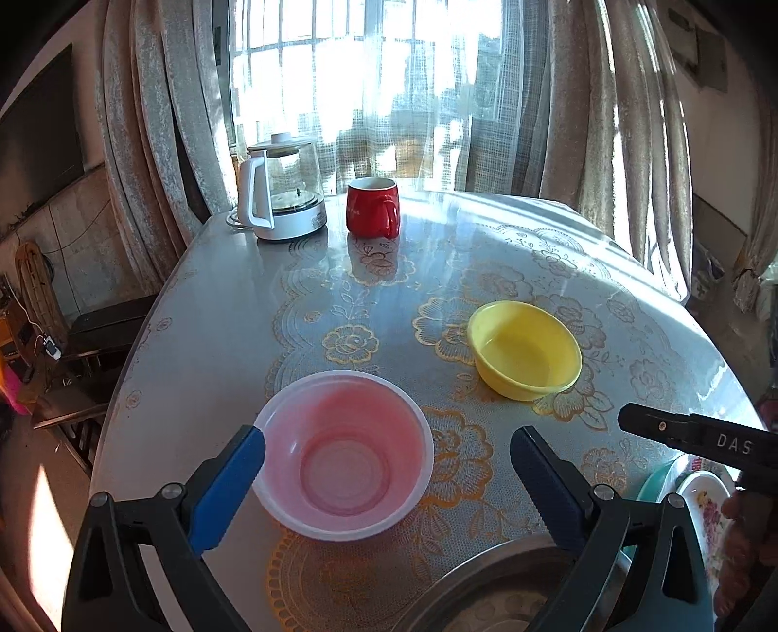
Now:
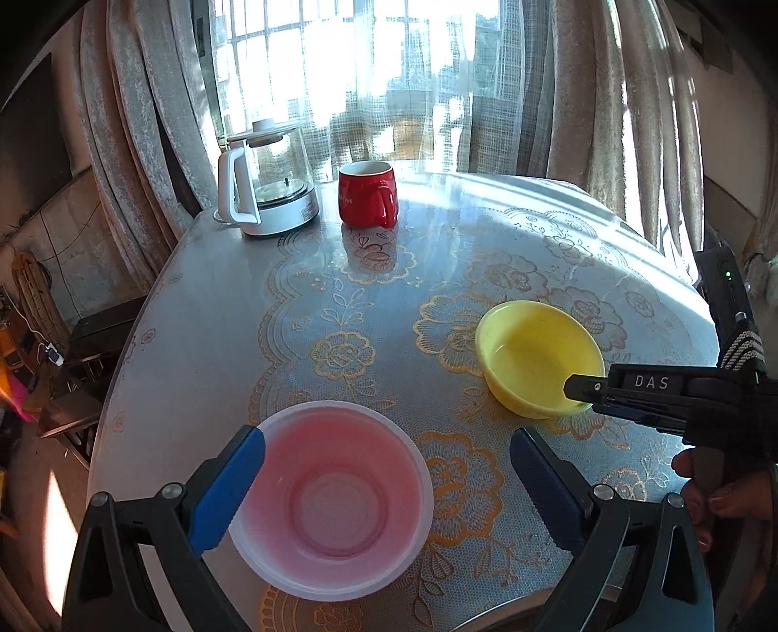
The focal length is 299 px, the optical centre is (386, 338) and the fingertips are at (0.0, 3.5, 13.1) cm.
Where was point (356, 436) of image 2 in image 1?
[366, 403]
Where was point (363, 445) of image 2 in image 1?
[371, 412]
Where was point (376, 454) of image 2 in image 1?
[383, 420]
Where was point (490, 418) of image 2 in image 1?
[480, 399]
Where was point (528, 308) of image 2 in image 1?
[516, 308]
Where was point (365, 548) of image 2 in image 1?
[369, 507]
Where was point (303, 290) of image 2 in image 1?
[314, 289]
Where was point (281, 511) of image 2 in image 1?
[294, 475]
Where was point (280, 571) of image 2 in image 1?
[295, 517]
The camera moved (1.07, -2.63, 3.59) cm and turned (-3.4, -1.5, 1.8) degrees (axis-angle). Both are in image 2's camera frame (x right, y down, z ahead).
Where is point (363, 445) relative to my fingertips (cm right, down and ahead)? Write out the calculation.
Same point in image 1: (371, 412)
Lens distortion: too large to triangulate
Estimated depth ≈ 17.8 cm
Right of the camera ≈ -1.4 cm
Down from the camera ≈ 6.7 cm
From the fingertips = (right, down, depth) − fingertips = (-1.4, 6.7, 17.8) − (0.0, 3.5, 13.1) = (-1.4, 3.2, 4.7) cm
If I closed now, would that point be between the fingertips? no
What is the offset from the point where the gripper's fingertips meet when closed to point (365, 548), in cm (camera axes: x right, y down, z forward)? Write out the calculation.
Same point in image 1: (369, 507)
Lens distortion: too large to triangulate
Estimated depth ≈ 15.8 cm
Right of the camera ≈ -1.3 cm
Down from the camera ≈ 13.6 cm
From the fingertips = (right, down, depth) − fingertips = (-1.3, 13.6, 15.8) − (0.0, 3.5, 13.1) = (-1.3, 10.1, 2.7) cm
If I closed now, would that point be between the fingertips? no
